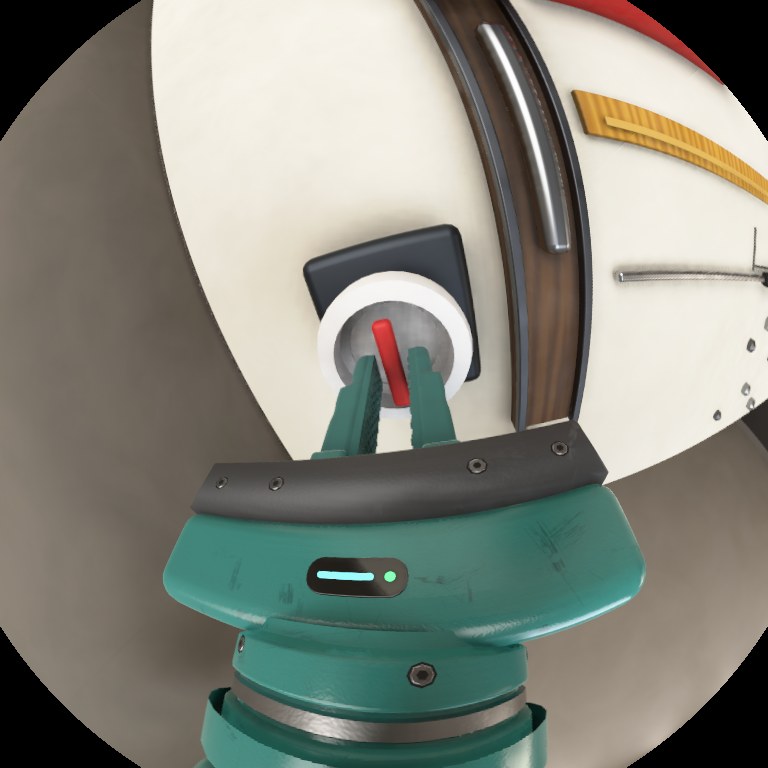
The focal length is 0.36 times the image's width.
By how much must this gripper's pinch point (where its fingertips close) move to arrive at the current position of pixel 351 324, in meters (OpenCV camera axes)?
(-0.025, -0.026, 0.008)

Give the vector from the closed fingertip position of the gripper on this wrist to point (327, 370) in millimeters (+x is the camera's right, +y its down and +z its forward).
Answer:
(-40, 2, 7)

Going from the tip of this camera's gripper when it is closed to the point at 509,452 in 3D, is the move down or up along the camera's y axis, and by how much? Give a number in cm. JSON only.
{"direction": "down", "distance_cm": 2.5}

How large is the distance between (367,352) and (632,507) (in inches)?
63.37

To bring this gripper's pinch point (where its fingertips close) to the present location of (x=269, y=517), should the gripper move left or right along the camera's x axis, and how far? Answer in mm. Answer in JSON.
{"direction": "left", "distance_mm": 33}

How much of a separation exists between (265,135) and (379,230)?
14.8cm

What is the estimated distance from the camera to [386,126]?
0.155m

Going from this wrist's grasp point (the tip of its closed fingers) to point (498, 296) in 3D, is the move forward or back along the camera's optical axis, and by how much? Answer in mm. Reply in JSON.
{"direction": "forward", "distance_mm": 76}

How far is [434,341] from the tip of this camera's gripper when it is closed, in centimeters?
3.2

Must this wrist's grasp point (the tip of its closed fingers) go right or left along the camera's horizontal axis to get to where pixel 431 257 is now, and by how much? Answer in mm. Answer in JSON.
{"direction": "right", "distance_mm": 26}

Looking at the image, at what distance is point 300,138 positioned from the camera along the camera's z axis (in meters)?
0.162

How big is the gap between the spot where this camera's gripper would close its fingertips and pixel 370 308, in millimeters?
37

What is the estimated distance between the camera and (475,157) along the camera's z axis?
0.163 metres

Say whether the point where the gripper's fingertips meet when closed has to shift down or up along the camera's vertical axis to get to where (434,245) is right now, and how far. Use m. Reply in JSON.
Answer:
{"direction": "up", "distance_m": 0.083}

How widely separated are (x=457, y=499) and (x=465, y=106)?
26.7 centimetres

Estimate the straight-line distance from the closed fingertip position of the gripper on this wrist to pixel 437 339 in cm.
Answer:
3.4

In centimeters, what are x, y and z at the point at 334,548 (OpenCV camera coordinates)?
(-1.0, 3.2, 4.6)

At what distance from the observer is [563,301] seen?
0.671 ft

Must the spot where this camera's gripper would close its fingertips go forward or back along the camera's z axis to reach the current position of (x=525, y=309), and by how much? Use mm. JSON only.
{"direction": "forward", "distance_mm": 51}

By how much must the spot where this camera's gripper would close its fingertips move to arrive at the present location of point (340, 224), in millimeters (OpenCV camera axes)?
(-44, -128, 54)
